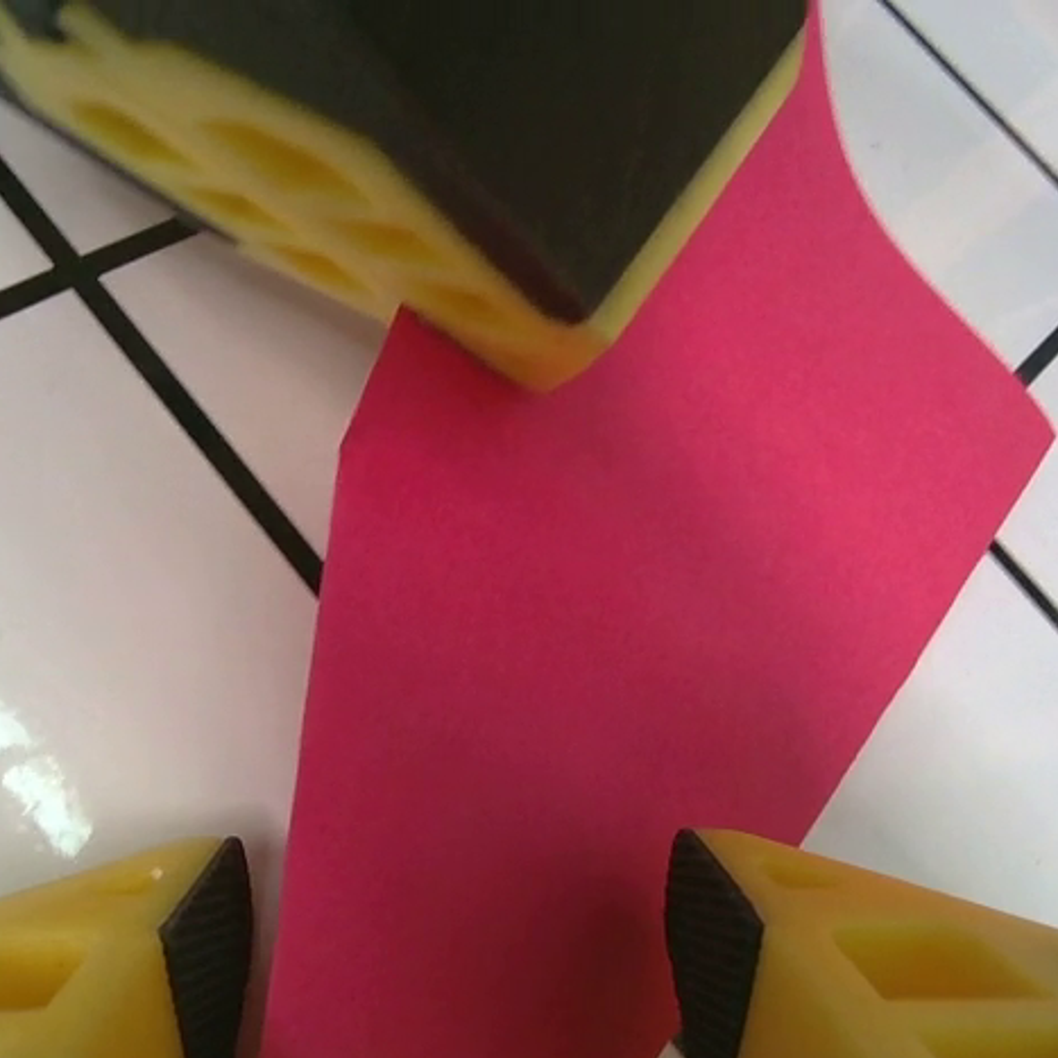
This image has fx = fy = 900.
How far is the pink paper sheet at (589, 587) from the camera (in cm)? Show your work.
True size ≈ 8.2 cm
Endpoints: (350, 434), (852, 756)
Size in the image = √((852 - 350)² + (756 - 434)²) = 596 px
Depth = focal length · true size / size in the image = 900 · 8.2 / 596 = 12.4 cm
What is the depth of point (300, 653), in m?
0.110
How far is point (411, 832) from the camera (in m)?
0.103
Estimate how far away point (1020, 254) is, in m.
0.188
